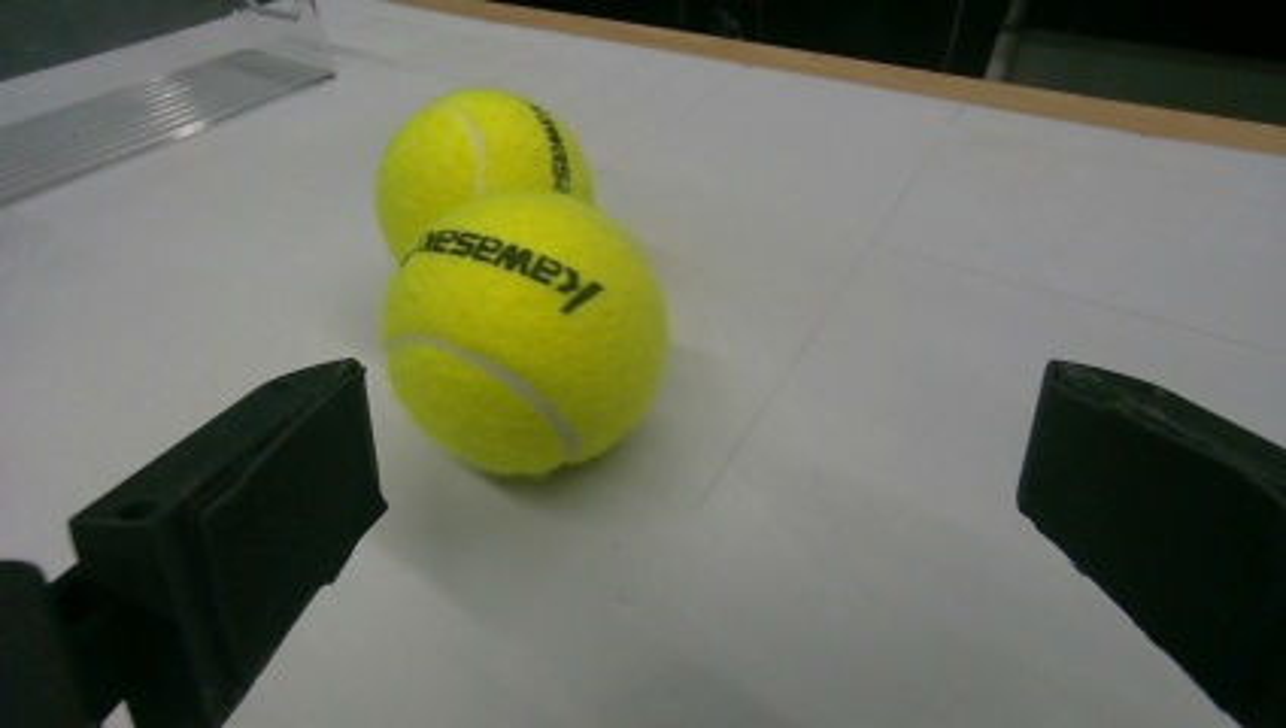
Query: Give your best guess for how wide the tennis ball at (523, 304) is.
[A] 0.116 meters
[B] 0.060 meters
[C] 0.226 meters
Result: [B] 0.060 meters
